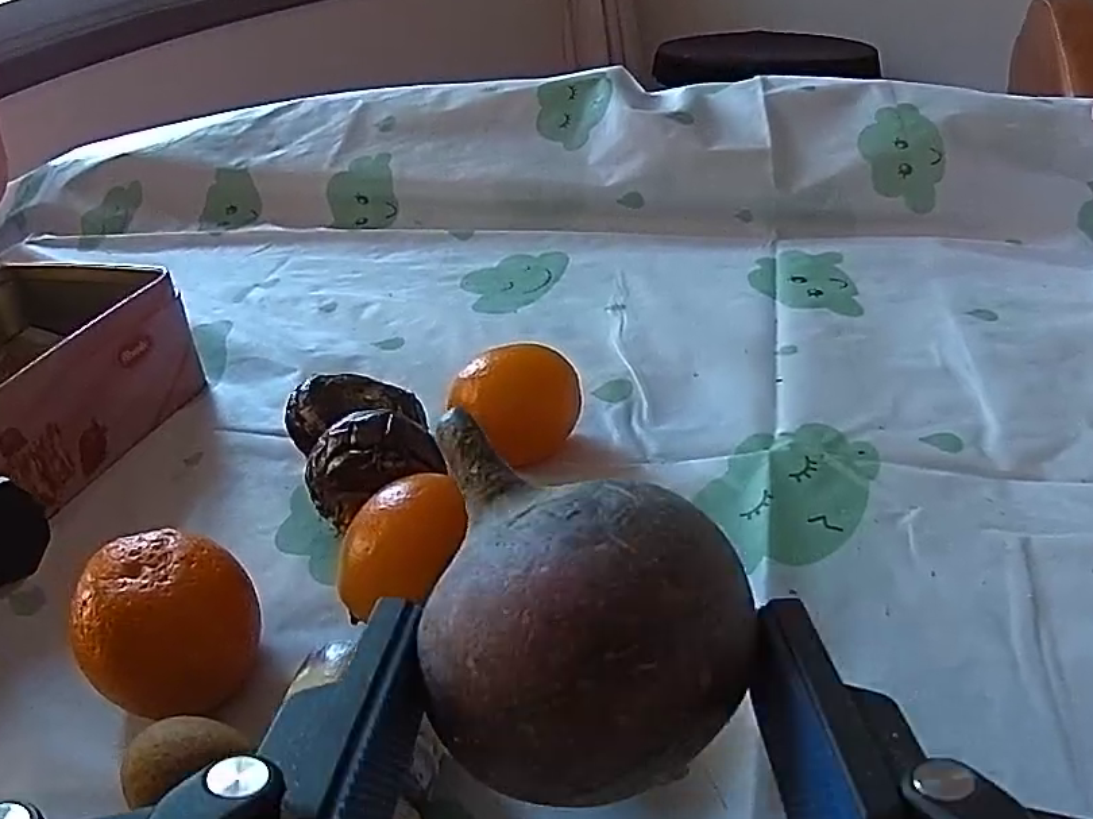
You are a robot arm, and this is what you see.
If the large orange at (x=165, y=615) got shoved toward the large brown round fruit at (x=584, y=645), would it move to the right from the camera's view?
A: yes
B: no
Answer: A: yes
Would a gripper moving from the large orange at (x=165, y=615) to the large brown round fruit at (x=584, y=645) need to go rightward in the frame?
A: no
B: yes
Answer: B: yes
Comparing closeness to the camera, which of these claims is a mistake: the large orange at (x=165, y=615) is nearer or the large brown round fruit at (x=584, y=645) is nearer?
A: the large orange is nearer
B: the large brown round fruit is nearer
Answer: A: the large orange is nearer
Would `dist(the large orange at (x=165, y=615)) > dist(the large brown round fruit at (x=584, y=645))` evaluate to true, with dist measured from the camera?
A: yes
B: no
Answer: A: yes
